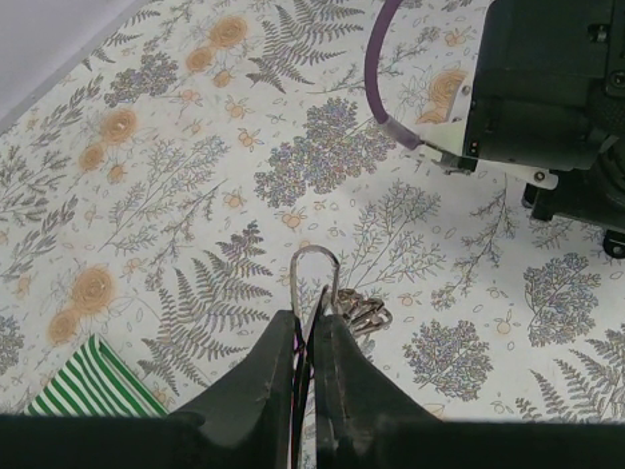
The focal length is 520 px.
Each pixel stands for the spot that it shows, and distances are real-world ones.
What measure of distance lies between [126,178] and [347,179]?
21.8 centimetres

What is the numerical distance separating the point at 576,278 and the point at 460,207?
10.0cm

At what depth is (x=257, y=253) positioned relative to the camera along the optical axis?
441 millimetres

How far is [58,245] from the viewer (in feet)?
1.623

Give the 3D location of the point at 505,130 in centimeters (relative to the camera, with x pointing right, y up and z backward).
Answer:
(7.8, 4.2, -21.1)

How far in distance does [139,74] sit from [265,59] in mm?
138

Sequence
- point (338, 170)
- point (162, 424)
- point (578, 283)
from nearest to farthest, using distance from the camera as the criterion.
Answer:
point (162, 424) → point (578, 283) → point (338, 170)

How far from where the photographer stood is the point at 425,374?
0.373 m

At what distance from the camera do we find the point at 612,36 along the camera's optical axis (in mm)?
182

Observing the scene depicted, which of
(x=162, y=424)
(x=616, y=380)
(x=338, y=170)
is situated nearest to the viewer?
(x=162, y=424)

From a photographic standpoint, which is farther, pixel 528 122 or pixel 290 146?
pixel 290 146

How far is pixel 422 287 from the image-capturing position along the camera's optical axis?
1.301 feet

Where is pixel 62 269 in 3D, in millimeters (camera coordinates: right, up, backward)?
(-234, -33, -484)

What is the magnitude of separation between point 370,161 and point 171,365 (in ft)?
0.782

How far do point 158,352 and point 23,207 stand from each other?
22.4 cm

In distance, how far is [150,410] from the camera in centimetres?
39.9

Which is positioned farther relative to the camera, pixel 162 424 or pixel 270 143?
pixel 270 143

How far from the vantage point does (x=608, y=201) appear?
0.280 meters

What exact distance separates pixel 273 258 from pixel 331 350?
0.330 metres

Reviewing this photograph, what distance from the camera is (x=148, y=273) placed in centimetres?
45.9

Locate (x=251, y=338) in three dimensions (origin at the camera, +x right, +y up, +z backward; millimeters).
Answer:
(-49, -84, -415)

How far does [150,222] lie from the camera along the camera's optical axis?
47.8cm

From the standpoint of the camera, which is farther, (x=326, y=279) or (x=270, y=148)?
(x=270, y=148)
